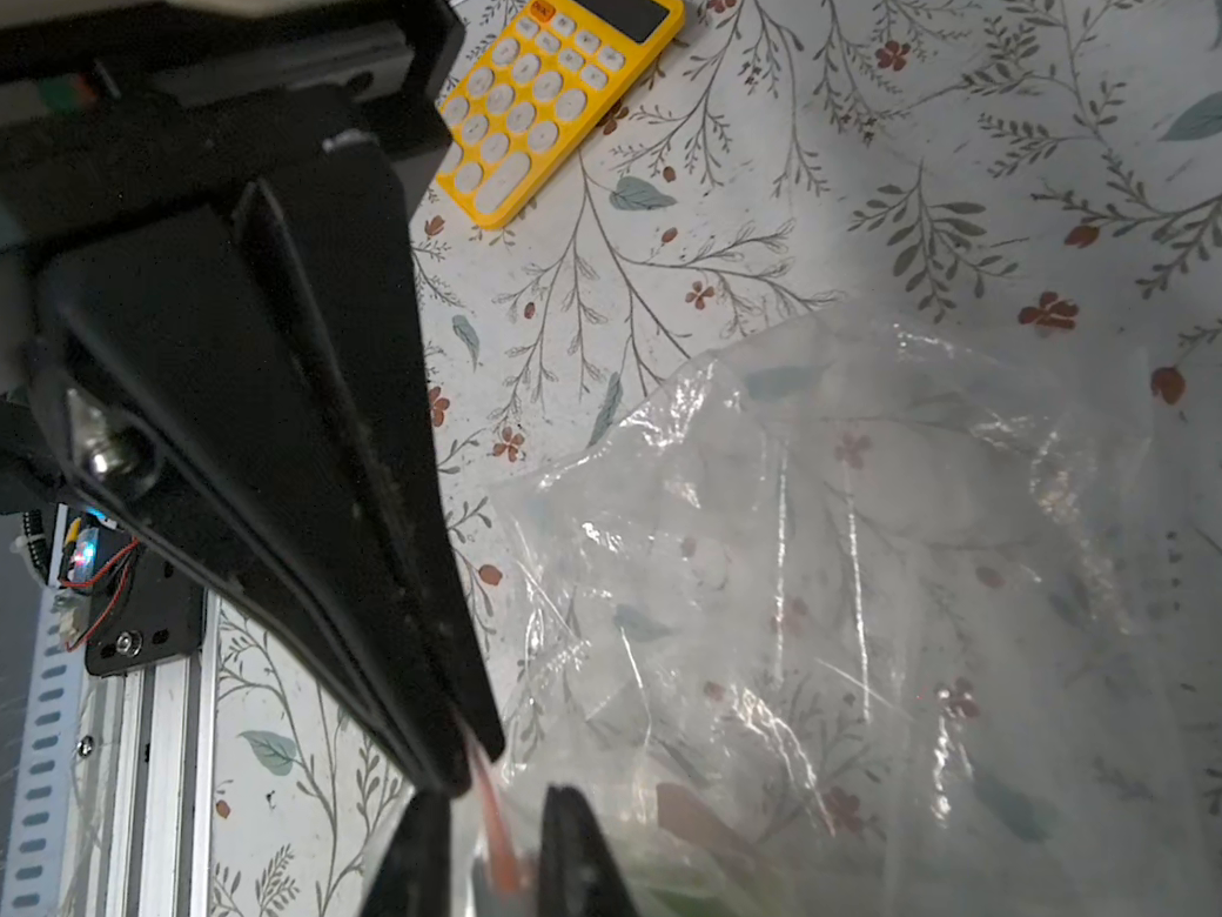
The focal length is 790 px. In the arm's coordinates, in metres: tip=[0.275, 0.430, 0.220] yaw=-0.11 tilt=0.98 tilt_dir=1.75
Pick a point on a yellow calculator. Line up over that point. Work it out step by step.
Yellow calculator: pixel (558, 86)
Going straight down, the gripper lands at: (749, 820)
Offset right in the picture ≈ -0.052 m
Offset up in the picture ≈ 0.306 m
Picture right, in the arm's axes = (cos(yaw), sin(yaw)) = (cos(-0.11), sin(-0.11)) = (0.994, -0.110)
Picture up, in the arm's axes = (-sin(yaw), cos(yaw)) = (0.110, 0.994)
Move = offset right × picture right + offset up × picture up = -0.052 × (0.994, -0.110) + 0.306 × (0.110, 0.994) = (-0.018, 0.310) m
New position = tip + move = (0.275, 0.430) + (-0.018, 0.310) = (0.257, 0.740) m
Length of the move = √((-0.018)² + 0.310²) = 0.311 m
Lined up to begin with (within 0.02 m)? 0.311 ≥ 0.02, so no
